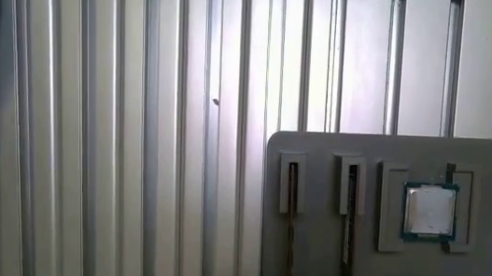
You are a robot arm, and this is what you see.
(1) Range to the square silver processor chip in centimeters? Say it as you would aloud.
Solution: Twenty-three centimetres.
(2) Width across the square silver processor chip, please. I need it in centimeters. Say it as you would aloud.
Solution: Three centimetres.
